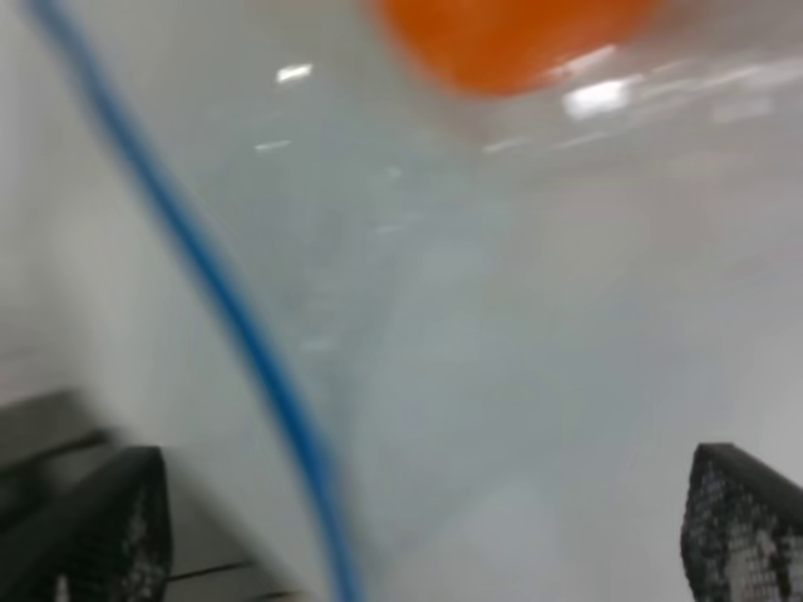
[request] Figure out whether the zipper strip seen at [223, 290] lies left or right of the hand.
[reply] Left
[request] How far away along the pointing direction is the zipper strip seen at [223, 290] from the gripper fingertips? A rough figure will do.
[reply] About 28 cm
